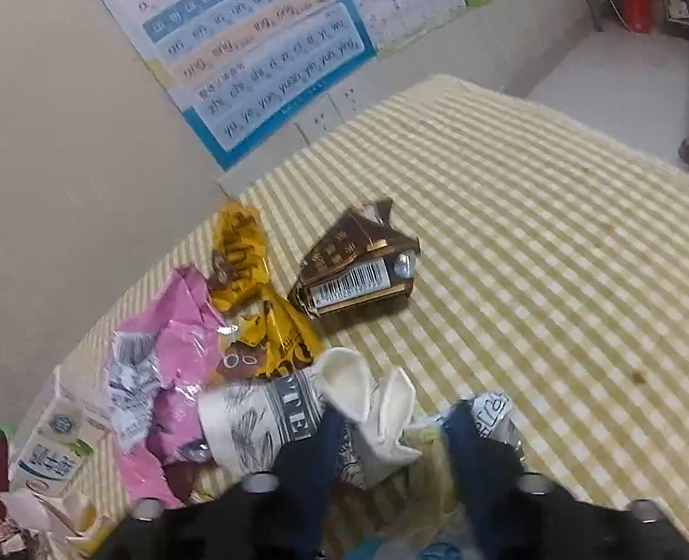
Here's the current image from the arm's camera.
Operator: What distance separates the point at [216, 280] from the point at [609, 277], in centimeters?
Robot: Roughly 21.9 cm.
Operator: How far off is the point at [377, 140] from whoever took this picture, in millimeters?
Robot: About 305 mm.
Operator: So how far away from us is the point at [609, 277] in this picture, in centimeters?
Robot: It's about 14.2 cm away.
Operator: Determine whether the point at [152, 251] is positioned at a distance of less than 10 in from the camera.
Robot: no
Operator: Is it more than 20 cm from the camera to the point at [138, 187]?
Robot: yes
